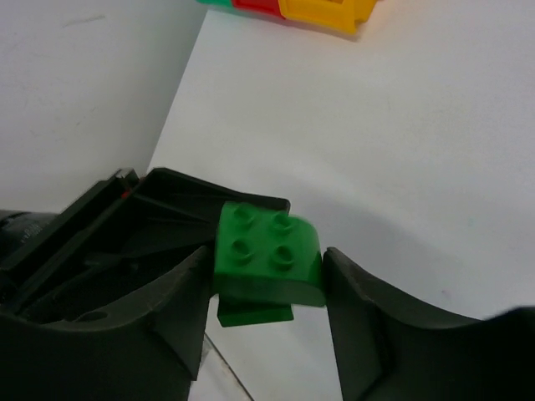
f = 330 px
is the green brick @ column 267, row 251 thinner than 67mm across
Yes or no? yes
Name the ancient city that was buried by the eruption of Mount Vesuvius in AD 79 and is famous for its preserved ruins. The city was Pompeii.
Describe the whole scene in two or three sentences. A dark two-fingered gripper reaches in from the bottom of the view, with a toy brick between its fingertips. A black object with an open, frame-like shape sits at the left, over a plain white surface. Some colourful plastic pieces are partly visible at the top edge.
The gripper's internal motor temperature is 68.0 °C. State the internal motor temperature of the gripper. 68.0 °C
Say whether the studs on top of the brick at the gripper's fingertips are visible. Yes, the studs on top of the brick are visible.
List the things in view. In view are a green studded brick, another green piece just below it, dark gripper fingers, a black frame-like object, a white surface, and green, red and yellow plastic pieces at the top edge.
